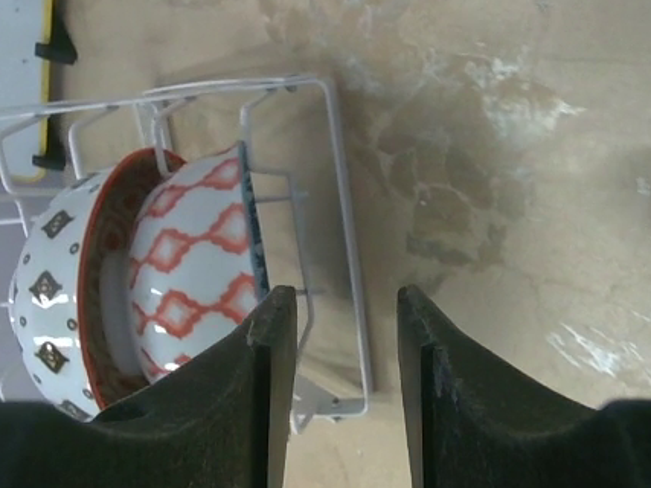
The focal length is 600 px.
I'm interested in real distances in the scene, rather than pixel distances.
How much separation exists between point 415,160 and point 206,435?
0.570 feet

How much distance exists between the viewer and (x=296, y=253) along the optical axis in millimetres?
310

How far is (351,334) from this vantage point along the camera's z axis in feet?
0.958

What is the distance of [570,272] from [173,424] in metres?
0.148

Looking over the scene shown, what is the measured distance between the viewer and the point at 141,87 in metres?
0.419

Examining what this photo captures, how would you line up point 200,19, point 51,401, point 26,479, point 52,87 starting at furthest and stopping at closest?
1. point 52,87
2. point 200,19
3. point 51,401
4. point 26,479

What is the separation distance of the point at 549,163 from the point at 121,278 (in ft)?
0.465

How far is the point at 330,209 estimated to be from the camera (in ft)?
0.910

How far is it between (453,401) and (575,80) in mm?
121

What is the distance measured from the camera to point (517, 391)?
8.2 cm

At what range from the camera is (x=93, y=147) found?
548 mm

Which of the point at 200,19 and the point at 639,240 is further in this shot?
the point at 200,19

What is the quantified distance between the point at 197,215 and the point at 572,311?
0.402 ft

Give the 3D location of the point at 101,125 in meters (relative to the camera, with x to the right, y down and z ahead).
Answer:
(-0.189, -0.100, 0.510)

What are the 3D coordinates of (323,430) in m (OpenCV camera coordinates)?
(-0.001, 0.106, 0.342)

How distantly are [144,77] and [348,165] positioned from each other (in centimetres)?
21.6

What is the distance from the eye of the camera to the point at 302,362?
33.7 cm

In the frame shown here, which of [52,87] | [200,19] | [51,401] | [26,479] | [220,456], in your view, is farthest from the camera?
[52,87]

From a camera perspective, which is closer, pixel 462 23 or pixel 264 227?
pixel 462 23

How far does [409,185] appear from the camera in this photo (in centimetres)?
23.1

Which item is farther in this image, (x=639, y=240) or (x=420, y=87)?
(x=420, y=87)

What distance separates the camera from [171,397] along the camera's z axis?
8.2 cm

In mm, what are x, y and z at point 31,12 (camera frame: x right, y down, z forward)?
(-238, -187, 488)
